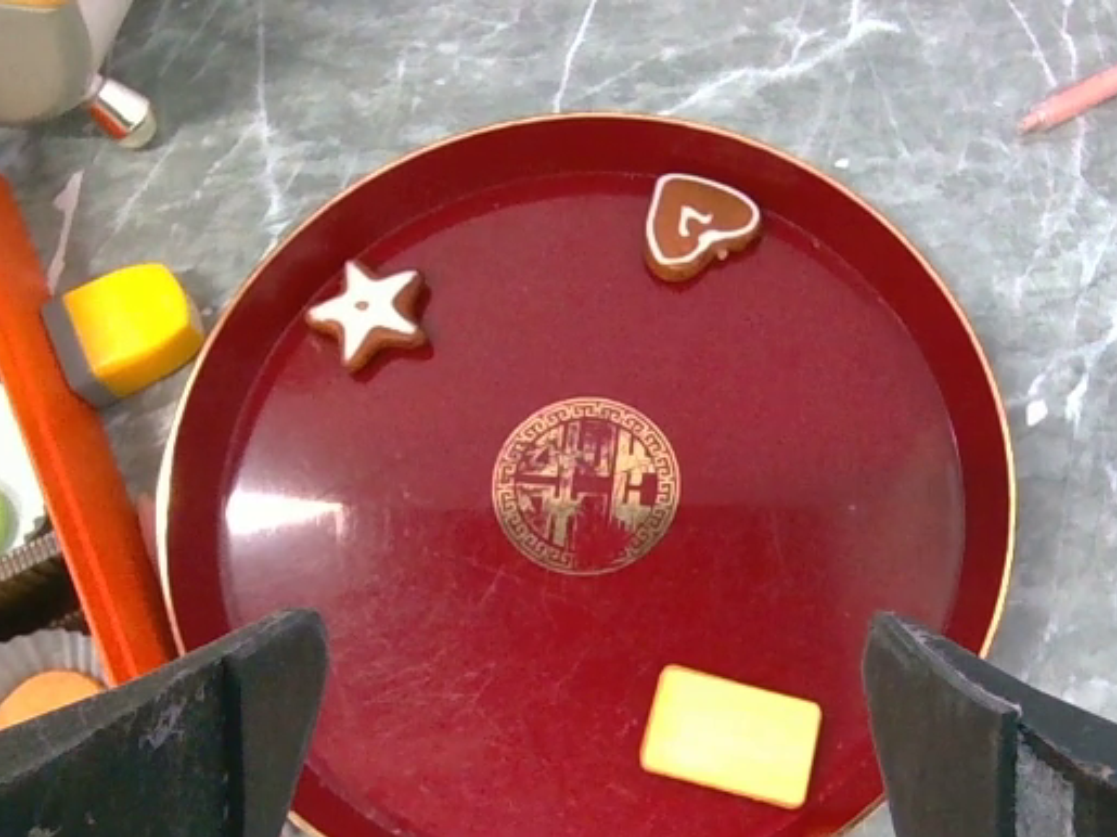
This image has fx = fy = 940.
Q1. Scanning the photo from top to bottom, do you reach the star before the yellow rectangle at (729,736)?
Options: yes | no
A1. yes

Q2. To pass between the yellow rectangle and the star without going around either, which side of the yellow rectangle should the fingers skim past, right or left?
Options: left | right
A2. left

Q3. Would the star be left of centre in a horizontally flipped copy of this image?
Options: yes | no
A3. no

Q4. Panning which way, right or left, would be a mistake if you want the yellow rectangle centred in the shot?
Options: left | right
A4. left

